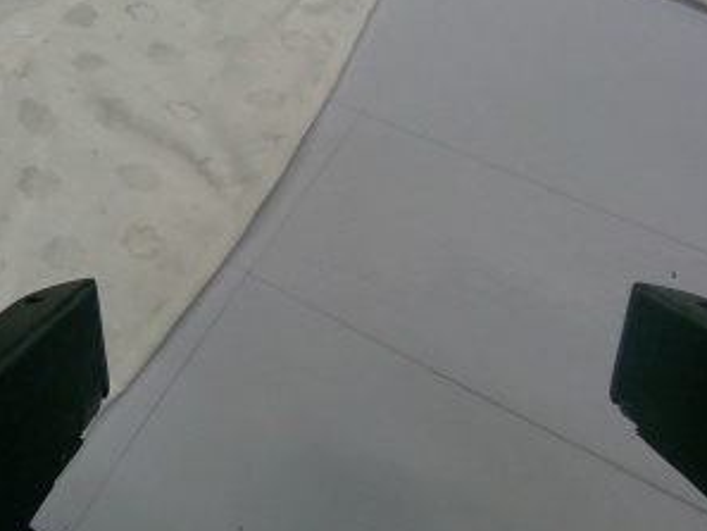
[request] Please report the distance between the lens and the spot at pixel (x=239, y=315). Use millimeters. Return JSON.
[reply] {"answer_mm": 186}
[request] Is the spot at pixel (x=322, y=205) more than 90 mm from where the picture was taken? Return JSON.
[reply] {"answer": true}
[request] dist the spot at pixel (x=198, y=222) to the spot at pixel (x=432, y=396) in millimeters? Return JSON.
[reply] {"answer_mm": 108}
[request] Does the camera see the spot at pixel (x=551, y=182) from a shorter distance than the spot at pixel (x=432, y=396)? Return JSON.
[reply] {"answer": false}
